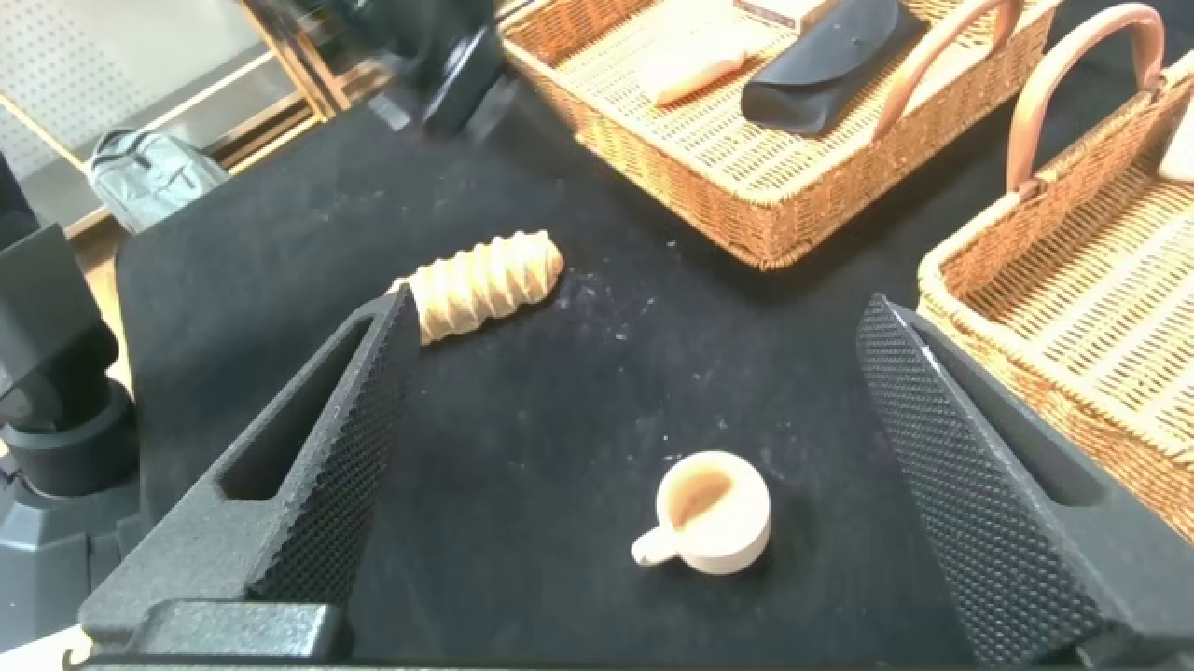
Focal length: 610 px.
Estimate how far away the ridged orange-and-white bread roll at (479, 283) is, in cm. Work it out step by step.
Actual span ≈ 5.4 cm
Endpoints: (468, 252), (492, 317)
Span in pixels = √((492 − 468)² + (317 − 252)²) = 69 px
Distance from the camera = focal length × actual span ÷ span in pixels = 610 × 5.4 ÷ 69 = 47.7 cm
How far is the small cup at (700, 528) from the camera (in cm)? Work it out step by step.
Actual span ≈ 6.0 cm
Endpoints: (696, 570), (710, 451)
Span in pixels = √((710 − 696)² + (570 − 451)²) = 120 px
Distance from the camera = focal length × actual span ÷ span in pixels = 610 × 6.0 ÷ 120 = 30.5 cm
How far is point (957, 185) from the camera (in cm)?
42.7
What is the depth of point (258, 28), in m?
2.23
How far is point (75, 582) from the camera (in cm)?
45.5
